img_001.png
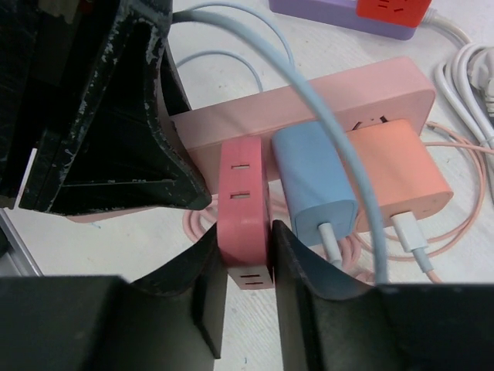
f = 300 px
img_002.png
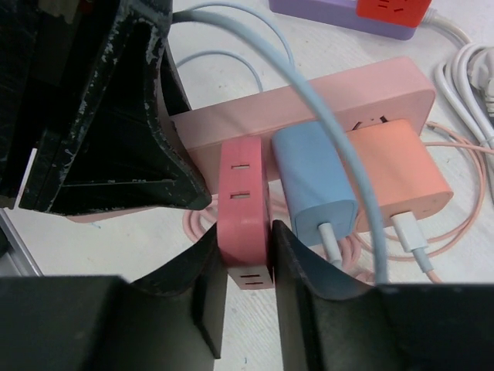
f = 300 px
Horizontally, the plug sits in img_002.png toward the right.
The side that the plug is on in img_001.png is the right.
